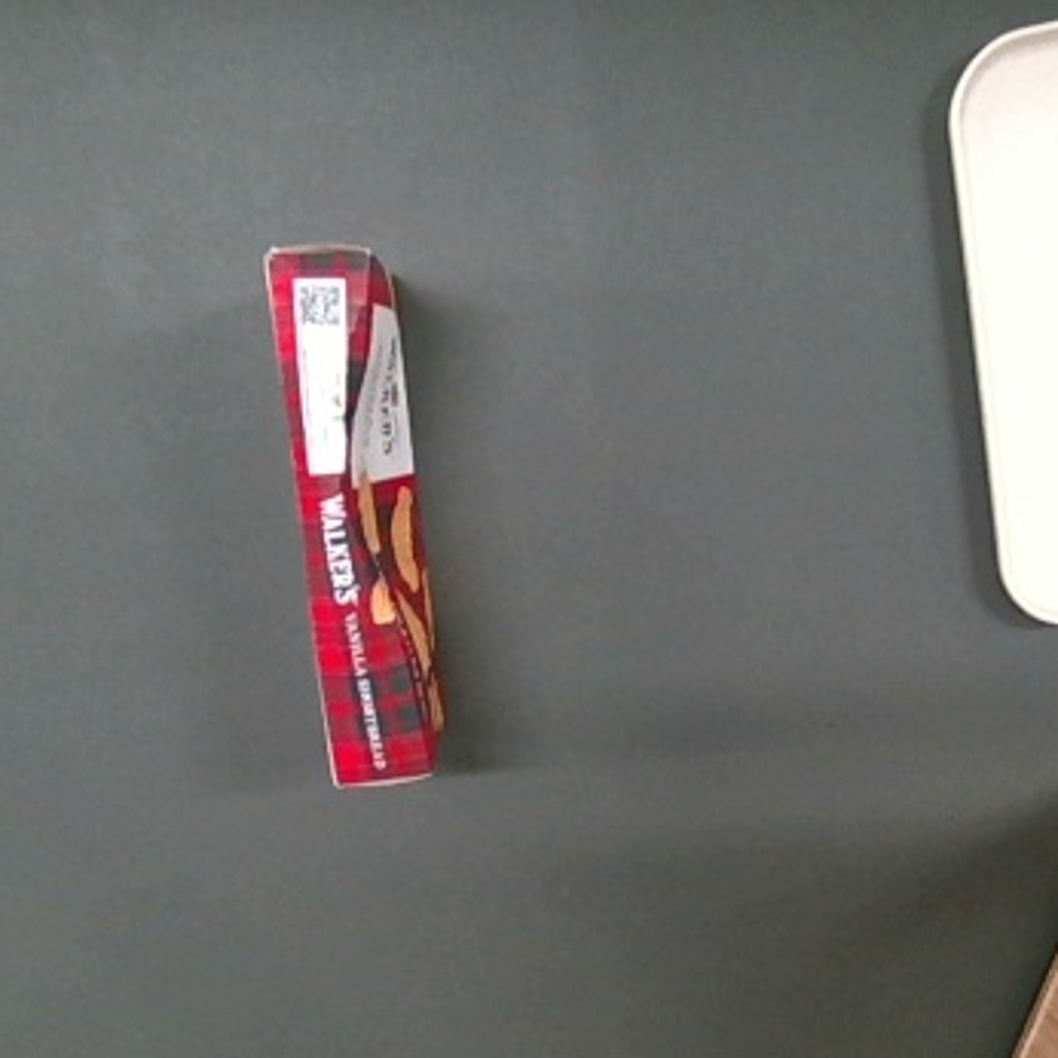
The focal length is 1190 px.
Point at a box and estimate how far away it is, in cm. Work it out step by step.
Position in the image: (337, 337)
Edges: (326, 246), (393, 780)
Span in the image = sqrt((393 - 326)^2 + (780 - 246)^2) = 538 px
True span ≈ 20.6 cm
Distance = focal length * true span / span in the image = 1190 * 20.6 / 538 = 45.6 cm
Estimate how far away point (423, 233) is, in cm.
53.5
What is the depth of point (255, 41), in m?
0.518
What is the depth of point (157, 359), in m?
0.547
